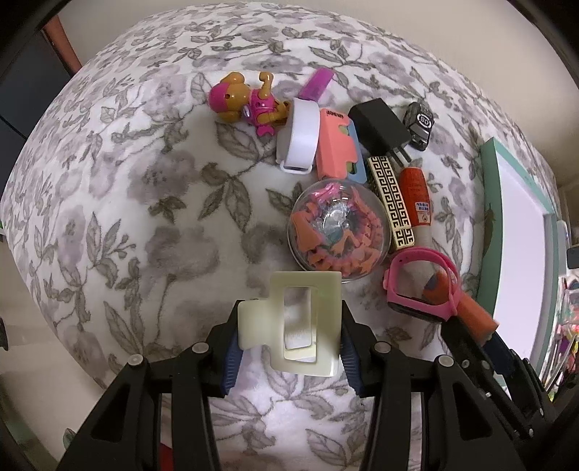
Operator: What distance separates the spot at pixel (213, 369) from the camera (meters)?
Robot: 0.067
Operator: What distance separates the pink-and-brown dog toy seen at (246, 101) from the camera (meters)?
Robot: 0.155
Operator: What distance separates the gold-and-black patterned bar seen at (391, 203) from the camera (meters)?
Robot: 0.155
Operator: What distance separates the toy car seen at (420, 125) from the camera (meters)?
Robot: 0.161
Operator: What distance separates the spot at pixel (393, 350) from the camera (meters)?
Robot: 0.071
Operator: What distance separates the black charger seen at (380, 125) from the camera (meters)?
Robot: 0.154
